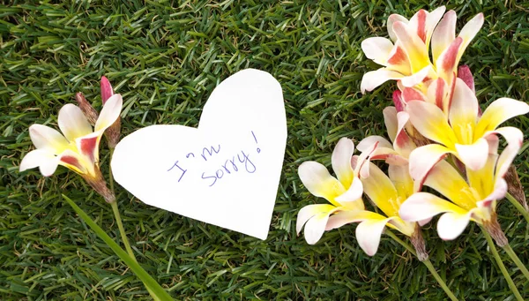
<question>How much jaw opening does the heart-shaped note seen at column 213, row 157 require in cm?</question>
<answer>9.0</answer>
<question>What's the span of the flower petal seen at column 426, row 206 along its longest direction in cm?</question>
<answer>2.9</answer>
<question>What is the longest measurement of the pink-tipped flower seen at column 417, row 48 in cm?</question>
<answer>6.4</answer>
